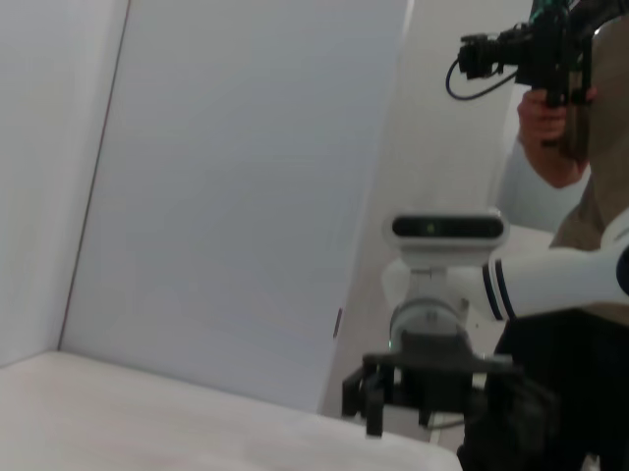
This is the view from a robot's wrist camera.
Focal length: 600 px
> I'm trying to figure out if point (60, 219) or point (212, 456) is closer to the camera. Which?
point (212, 456)
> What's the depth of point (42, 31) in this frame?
664 millimetres
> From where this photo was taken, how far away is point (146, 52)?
824 millimetres
